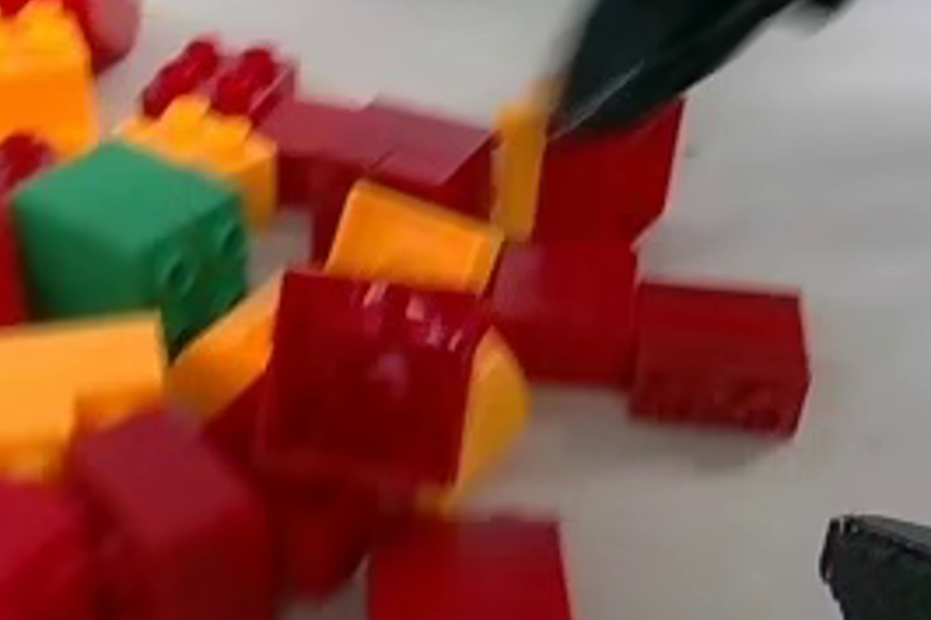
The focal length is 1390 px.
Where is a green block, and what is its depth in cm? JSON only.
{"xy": [120, 229], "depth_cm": 27.2}
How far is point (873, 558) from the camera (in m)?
0.096
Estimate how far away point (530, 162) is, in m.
0.306
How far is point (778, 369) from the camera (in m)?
0.259
